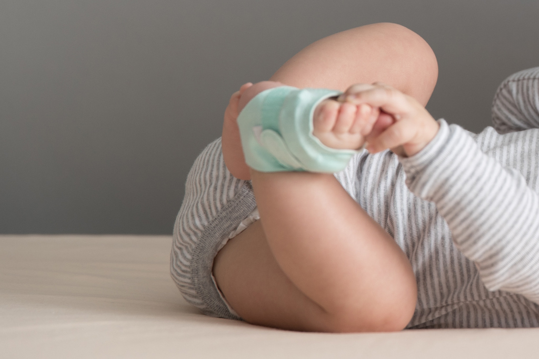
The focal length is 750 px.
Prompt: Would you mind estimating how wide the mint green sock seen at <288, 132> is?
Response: roughly 7.3 cm

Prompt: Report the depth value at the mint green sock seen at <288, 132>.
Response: 56.8 cm, roughly.

